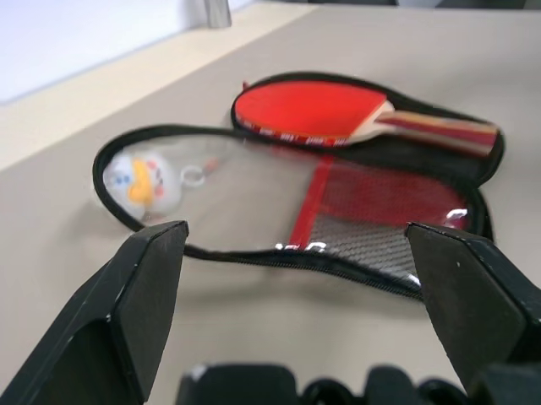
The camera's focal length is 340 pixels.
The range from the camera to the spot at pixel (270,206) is twenty-five centimetres.
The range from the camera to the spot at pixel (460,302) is eight centimetres.
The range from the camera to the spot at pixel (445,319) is eight centimetres.
